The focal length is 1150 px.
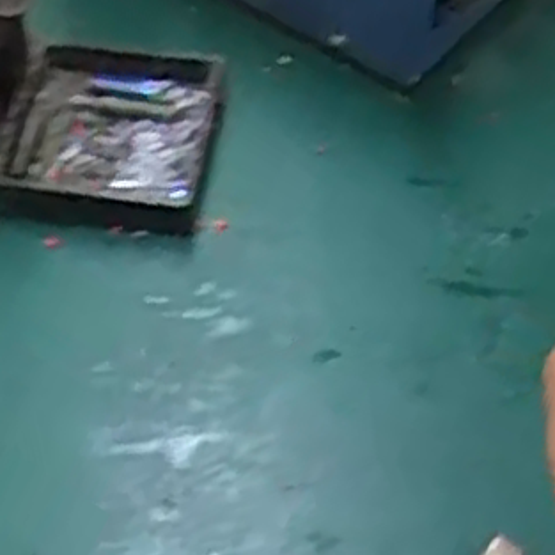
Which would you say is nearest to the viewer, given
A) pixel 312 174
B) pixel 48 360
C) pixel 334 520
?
pixel 334 520

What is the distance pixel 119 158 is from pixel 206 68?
0.05 m

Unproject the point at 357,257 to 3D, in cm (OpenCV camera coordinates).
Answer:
(2.8, -0.7, 40.4)

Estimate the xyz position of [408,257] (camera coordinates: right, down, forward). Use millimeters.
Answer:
(46, -7, 408)

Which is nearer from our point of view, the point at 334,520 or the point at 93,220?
the point at 334,520

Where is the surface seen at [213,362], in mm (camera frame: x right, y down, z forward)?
(-21, 28, 378)

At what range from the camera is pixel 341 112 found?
0.45 metres

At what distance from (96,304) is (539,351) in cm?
14.9

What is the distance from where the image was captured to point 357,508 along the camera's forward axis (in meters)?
0.34

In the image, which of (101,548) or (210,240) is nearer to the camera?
(101,548)

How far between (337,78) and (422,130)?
41mm

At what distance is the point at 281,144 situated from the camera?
429 mm

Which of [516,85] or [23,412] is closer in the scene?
[23,412]

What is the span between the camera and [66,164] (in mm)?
425

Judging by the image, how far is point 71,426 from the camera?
0.37 m

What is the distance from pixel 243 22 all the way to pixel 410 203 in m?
0.12

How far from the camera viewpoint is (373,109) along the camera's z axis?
1.484ft

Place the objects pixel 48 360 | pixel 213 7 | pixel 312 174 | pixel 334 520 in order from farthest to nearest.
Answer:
pixel 213 7 → pixel 312 174 → pixel 48 360 → pixel 334 520

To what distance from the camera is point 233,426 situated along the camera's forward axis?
363 millimetres

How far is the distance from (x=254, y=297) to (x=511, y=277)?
0.09 m

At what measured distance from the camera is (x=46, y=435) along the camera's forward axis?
1.190 feet

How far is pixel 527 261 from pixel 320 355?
8.3 cm

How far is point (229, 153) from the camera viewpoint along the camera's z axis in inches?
16.71
